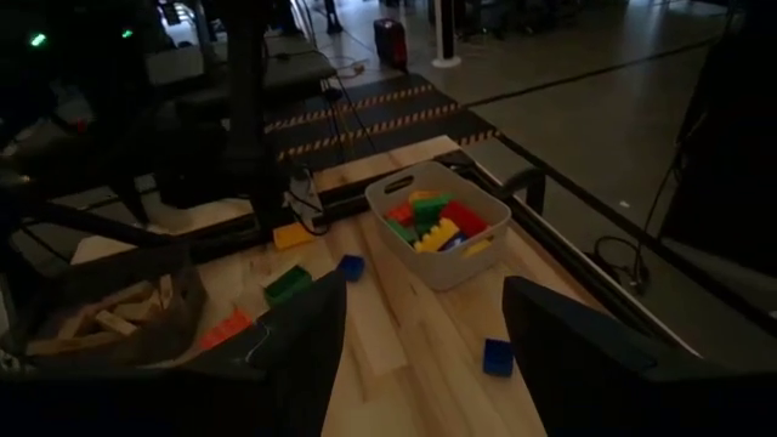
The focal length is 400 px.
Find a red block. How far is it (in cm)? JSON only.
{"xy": [457, 213], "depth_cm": 56.4}
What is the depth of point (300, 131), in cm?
278.3
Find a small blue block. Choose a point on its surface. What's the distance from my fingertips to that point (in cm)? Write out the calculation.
Where the fingertips would meet: pixel (429, 288), depth ≈ 10.9 cm
Small blue block: pixel (498, 351), depth ≈ 43.1 cm
Forward = object depth − fingertip depth = 43.1 − 10.9 = 32.2 cm
Right of the fingertips ≈ 10.7 cm
Down from the fingertips ≈ 12.4 cm
Total distance = √(forward² + right² + down²) = √(32.2² + 10.7² + 12.4²) = 36.1 cm
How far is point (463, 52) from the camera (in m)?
3.868
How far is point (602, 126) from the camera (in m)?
2.437
